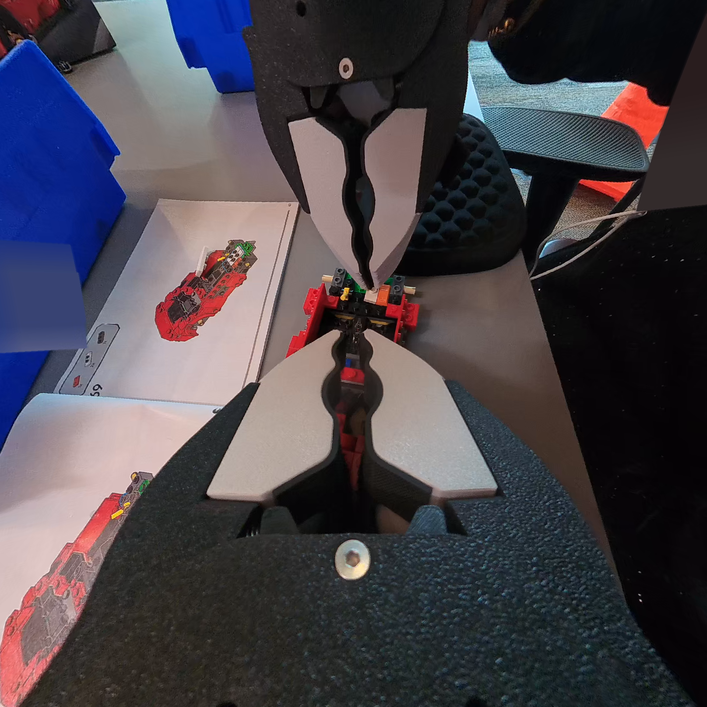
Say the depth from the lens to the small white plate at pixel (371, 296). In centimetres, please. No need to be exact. about 19 centimetres
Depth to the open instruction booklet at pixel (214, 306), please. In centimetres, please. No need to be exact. about 21 centimetres
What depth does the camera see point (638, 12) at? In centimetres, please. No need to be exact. about 18 centimetres
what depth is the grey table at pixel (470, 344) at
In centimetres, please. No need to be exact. about 19 centimetres
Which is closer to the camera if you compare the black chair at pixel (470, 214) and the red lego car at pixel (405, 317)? the red lego car
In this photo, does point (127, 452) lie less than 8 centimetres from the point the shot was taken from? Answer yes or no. no
